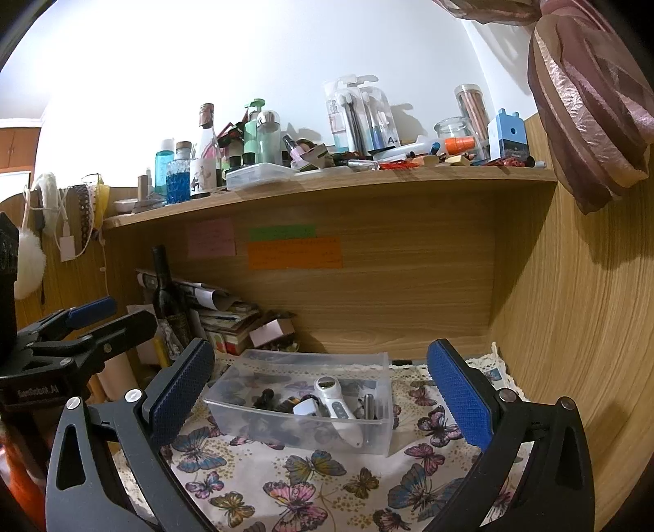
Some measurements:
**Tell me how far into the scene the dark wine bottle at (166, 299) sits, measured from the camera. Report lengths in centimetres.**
Close to 40.5 cm.

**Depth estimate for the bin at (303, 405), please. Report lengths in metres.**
It's about 0.337 m away.

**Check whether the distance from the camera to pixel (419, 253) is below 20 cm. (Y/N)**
N

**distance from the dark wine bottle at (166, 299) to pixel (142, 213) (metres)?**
Looks like 0.163 m.

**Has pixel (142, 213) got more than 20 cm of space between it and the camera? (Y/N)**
Y

